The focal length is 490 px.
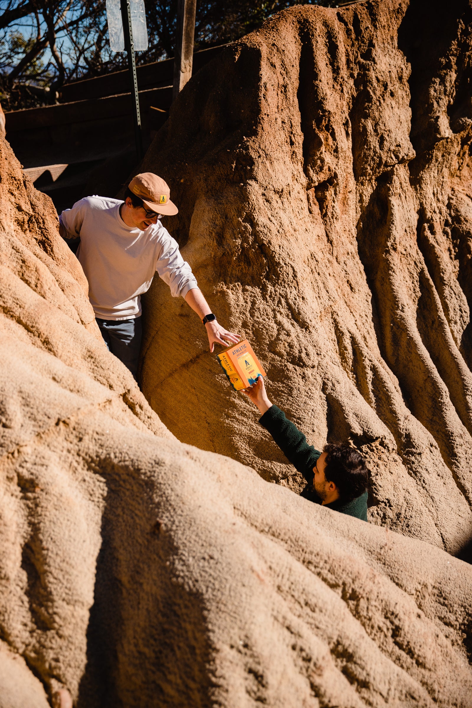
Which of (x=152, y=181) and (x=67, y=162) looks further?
(x=67, y=162)

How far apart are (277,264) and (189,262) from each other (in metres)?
0.49

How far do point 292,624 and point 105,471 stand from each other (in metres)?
0.62

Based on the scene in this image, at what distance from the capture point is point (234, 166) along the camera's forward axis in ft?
8.80

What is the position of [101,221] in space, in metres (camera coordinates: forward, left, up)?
(2.23, 0.61, 0.61)

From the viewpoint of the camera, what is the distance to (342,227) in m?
3.29

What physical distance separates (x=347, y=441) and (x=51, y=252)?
5.78 ft

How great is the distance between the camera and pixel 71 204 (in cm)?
376

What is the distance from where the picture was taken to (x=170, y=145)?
2.96m

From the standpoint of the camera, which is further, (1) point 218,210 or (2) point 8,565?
(1) point 218,210

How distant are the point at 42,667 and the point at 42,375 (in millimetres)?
739

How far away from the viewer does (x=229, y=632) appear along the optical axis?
1.14 m

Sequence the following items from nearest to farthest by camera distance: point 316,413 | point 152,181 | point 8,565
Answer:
point 8,565 < point 152,181 < point 316,413

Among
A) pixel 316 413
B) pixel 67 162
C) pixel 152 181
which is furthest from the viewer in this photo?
pixel 67 162

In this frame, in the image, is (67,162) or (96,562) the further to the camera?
(67,162)

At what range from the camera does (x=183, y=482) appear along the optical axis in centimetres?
131

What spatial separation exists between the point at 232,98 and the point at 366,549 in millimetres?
2440

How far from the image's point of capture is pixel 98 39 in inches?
270

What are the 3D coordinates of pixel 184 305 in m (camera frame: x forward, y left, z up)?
(2.65, 0.28, 0.26)

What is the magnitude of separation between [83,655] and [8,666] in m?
0.16

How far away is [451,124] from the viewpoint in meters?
3.67

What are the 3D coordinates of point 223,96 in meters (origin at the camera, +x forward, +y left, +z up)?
(2.79, 0.07, 1.47)

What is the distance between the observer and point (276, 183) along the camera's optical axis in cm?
275
